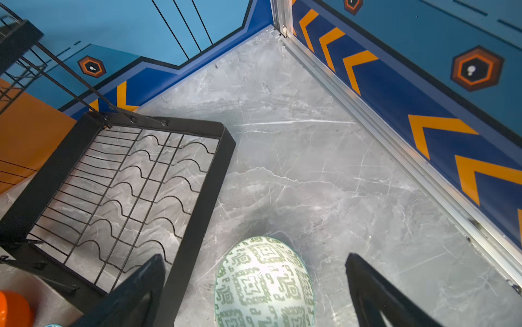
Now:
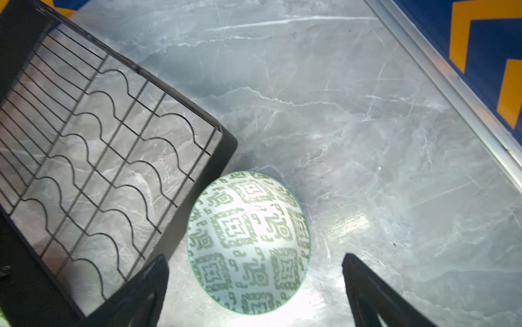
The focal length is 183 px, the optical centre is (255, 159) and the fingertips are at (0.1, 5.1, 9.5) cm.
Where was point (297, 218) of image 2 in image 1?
[303, 278]
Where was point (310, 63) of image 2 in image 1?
[310, 151]
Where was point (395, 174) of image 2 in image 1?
[383, 242]
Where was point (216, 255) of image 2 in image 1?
[236, 311]
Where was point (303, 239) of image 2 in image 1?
[308, 297]
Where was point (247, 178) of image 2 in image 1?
[263, 241]
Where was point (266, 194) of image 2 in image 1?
[277, 255]
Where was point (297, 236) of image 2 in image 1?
[304, 295]
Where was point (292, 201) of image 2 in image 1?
[299, 263]
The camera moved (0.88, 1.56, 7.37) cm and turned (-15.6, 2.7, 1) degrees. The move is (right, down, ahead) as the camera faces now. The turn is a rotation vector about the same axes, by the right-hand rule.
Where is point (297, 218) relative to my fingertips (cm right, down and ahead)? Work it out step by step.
Same point in image 1: (303, 278)
Lens distortion: small
Corrected for the turn = (303, 278) rotated by (15.6, -2.7, -1) degrees = (290, 215)
Disparity in x = 290 - 297 = -7 px, too small to triangulate
Estimated depth ≈ 16.8 cm
Right of the camera ≈ 3.9 cm
Down from the camera ≈ 5.0 cm
From the fingertips = (right, down, depth) - fingertips = (3.9, 5.0, 16.8) - (0.1, 5.1, 9.5) = (3.8, -0.1, 7.3) cm
Would closing now pinch that exact spot? no
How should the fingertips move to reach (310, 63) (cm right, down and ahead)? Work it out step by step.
Same point in image 1: (310, 151)
Lens distortion: small, but non-square pixels can throw off triangulation
Estimated depth ≈ 23.8 cm
Right of the camera ≈ 7.2 cm
Down from the camera ≈ -11.7 cm
From the fingertips = (right, down, depth) - fingertips = (7.2, -11.7, 23.8) - (0.1, 5.1, 9.5) = (7.1, -16.8, 14.3) cm
Would closing now pinch that exact spot? no
